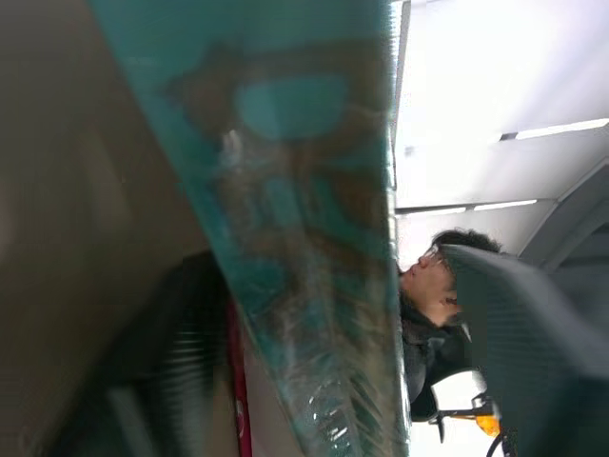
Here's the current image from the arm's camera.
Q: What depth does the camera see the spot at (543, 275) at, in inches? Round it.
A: The spot at (543, 275) has a depth from the camera of 3 in.
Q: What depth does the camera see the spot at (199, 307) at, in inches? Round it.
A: The spot at (199, 307) has a depth from the camera of 3 in.
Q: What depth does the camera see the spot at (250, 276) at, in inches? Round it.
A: The spot at (250, 276) has a depth from the camera of 3 in.
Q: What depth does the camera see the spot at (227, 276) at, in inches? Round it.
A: The spot at (227, 276) has a depth from the camera of 3 in.
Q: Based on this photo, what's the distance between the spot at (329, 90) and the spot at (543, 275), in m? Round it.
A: The spot at (329, 90) and the spot at (543, 275) sit about 0.05 m from each other.
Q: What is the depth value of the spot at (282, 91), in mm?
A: In camera coordinates, the spot at (282, 91) has a depth of 61 mm.
